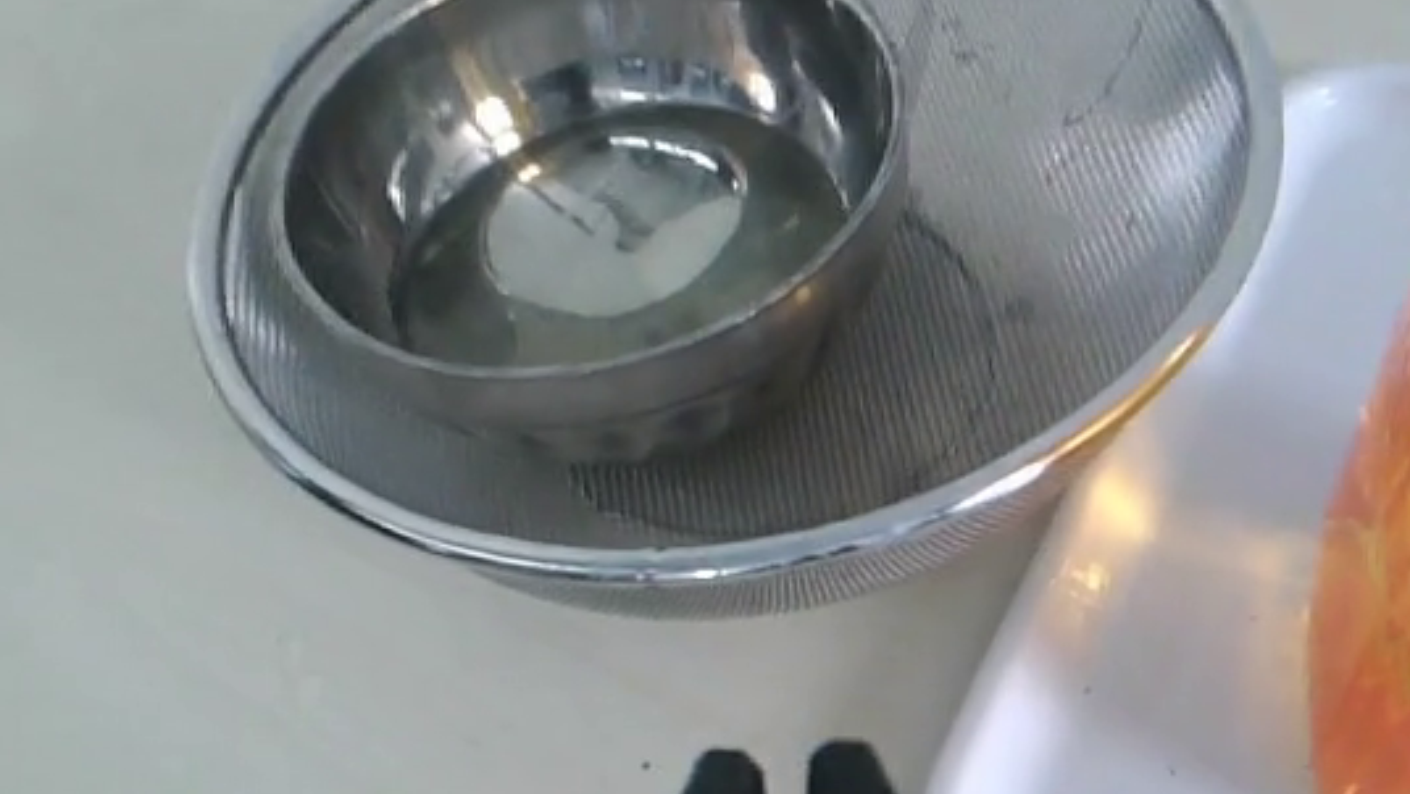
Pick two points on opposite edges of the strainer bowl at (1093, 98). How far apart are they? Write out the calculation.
Physical size ≈ 20.1 cm
Edges: (190, 266), (1248, 266)
Size in pixels = 1248 - 190 = 1058 px
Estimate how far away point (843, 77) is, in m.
0.295
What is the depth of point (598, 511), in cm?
30.0
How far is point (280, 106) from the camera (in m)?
0.294
